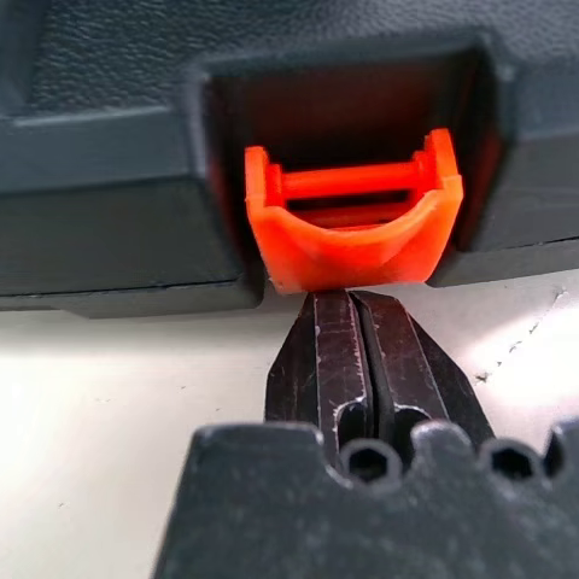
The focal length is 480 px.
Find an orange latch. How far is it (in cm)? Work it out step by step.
Location: (335, 240)
Edges: (251, 222), (460, 202)
Apparent size = √((460 − 251)² + (222 − 202)²) = 210 px
Actual size ≈ 2.6 cm
Distance from the camera = focal length × actual size / apparent size = 480 × 2.6 / 210 = 5.9 cm
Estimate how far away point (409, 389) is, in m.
0.07
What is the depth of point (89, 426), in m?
0.10
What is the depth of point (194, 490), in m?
0.05
